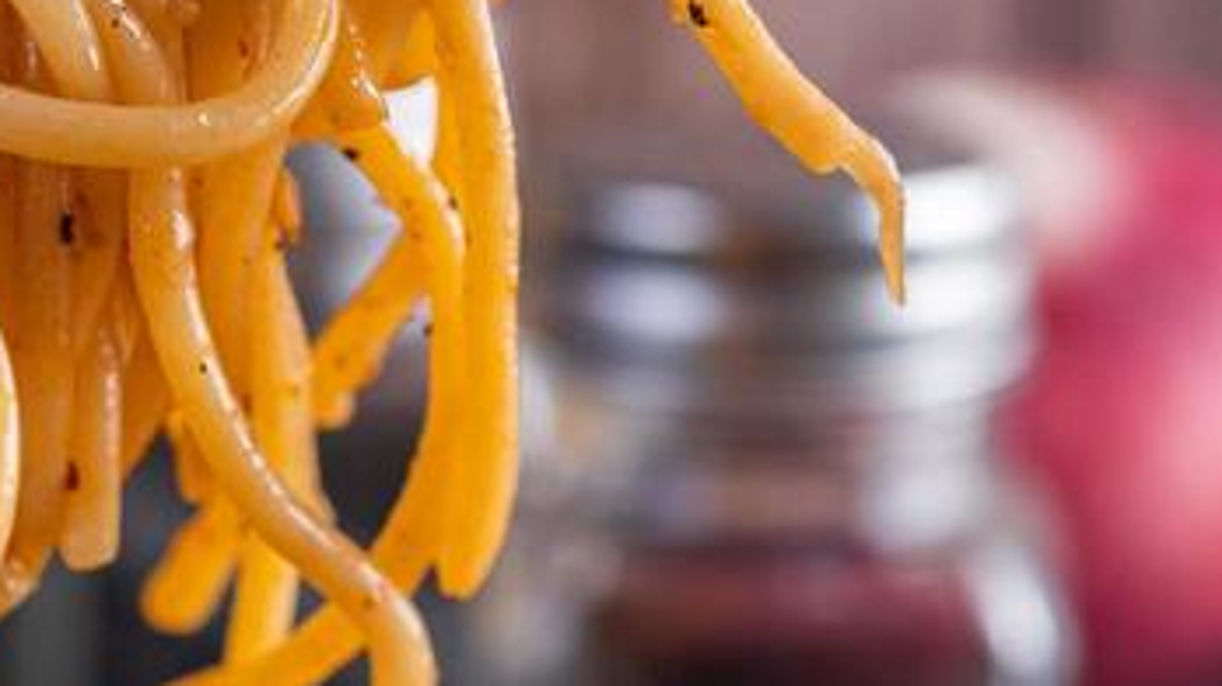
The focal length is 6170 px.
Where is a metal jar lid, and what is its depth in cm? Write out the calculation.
Position in the image: (775, 271)
Edge pixels: (530, 250), (1031, 295)
Size in the image = √((1031 − 530)² + (295 − 250)²) = 503 px
Physical size ≈ 4.5 cm
Depth = focal length × physical size ÷ size in the image = 6170 × 4.5 ÷ 503 = 55.2 cm
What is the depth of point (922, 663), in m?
0.56
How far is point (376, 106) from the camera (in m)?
0.35
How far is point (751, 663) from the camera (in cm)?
56.8
